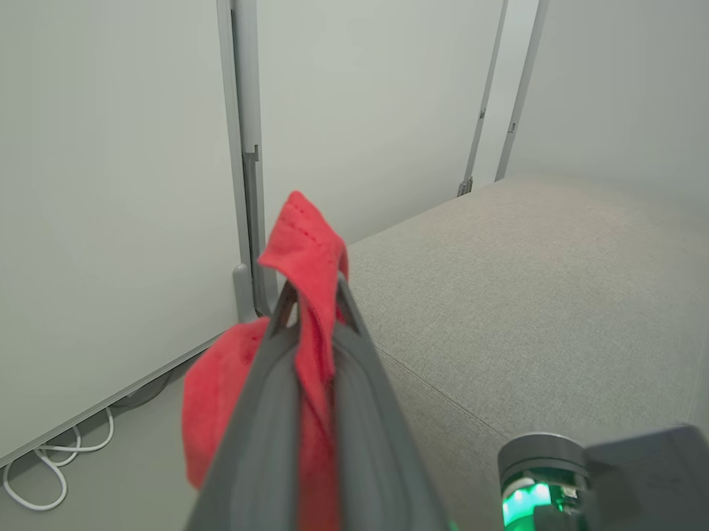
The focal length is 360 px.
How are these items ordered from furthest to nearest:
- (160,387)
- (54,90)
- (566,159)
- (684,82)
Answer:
(566,159) > (684,82) > (160,387) > (54,90)

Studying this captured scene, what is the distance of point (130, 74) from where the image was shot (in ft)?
1.589

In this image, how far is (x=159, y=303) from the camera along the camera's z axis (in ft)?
2.182

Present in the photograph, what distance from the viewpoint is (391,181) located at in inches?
44.06

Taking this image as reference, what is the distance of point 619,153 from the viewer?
114.4cm

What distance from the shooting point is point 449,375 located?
42.3cm

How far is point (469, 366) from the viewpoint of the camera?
0.427m

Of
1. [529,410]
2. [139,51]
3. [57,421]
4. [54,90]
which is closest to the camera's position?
[529,410]

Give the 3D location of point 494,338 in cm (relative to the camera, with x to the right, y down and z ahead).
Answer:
(17.1, 8.9, 45.7)

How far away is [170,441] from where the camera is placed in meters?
0.671

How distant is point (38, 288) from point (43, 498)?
1.220 feet

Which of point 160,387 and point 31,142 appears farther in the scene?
point 160,387

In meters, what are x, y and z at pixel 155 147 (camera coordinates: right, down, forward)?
(-0.322, -0.192, 0.552)

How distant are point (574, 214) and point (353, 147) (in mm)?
523

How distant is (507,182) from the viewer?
1.053 metres

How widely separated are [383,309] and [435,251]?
18.1 cm

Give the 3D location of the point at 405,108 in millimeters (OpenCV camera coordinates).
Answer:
(147, -450, 1025)

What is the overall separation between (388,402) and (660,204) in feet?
3.789

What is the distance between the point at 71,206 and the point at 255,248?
370 mm

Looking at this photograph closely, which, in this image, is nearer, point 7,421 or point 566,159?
point 7,421

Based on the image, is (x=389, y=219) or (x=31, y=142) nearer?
(x=31, y=142)

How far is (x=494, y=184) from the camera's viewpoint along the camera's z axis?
3.380ft

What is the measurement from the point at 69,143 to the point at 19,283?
0.216 meters
